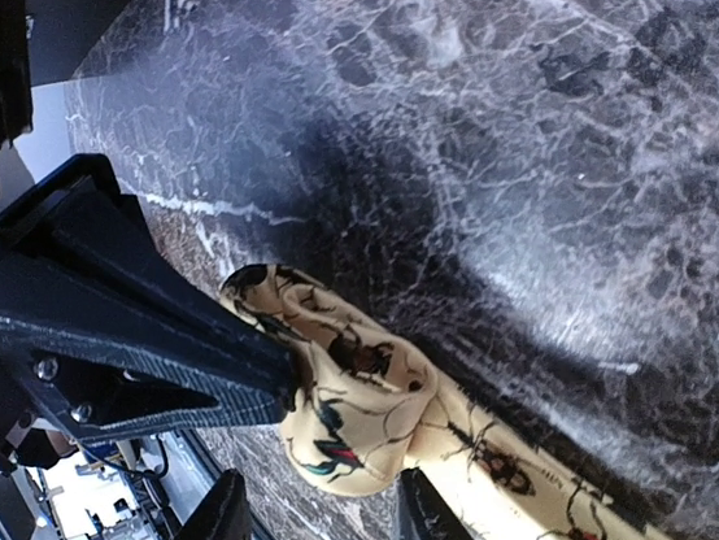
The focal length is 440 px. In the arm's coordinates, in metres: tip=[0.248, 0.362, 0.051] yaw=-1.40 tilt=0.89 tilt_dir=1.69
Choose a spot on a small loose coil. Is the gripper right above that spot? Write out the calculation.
Small loose coil: pixel (358, 400)
Spot straight below the gripper: (334, 481)
Gap right in the picture ≈ -0.001 m
Gap up in the picture ≈ 0.020 m
Picture right, in the arm's axes = (cos(yaw), sin(yaw)) = (cos(-1.40), sin(-1.40)) = (0.170, -0.985)
Picture up, in the arm's axes = (-sin(yaw), cos(yaw)) = (0.985, 0.170)
Move = gap right * picture right + gap up * picture up = -0.001 * (0.170, -0.985) + 0.020 * (0.985, 0.170) = (0.020, 0.004) m
Goal = tip + move = (0.248, 0.362) + (0.020, 0.004) = (0.268, 0.366) m
Distance to move = sqrt(0.020^2 + 0.004^2) = 0.02040 m
Lined up (within 0.02 m)? 0.02040 >= 0.02, so no
